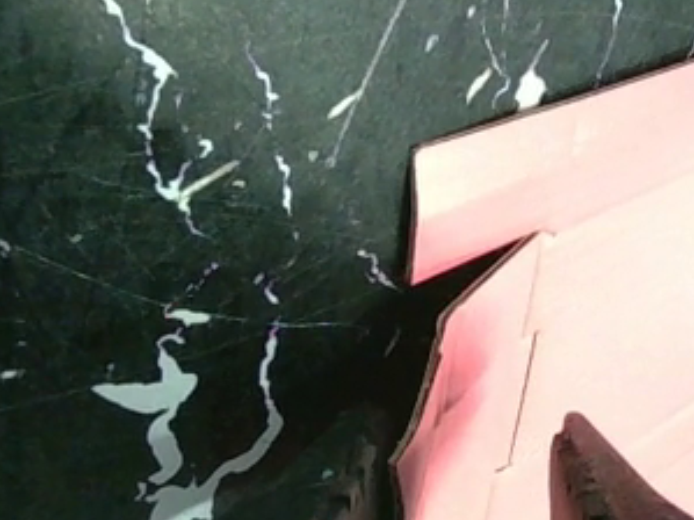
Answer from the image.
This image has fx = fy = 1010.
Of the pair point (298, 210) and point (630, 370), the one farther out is point (630, 370).
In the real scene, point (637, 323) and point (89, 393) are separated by 11.5 cm, point to point.
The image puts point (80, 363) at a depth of 11.5 cm.
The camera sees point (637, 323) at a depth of 19.4 cm.
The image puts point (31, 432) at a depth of 11.6 cm.
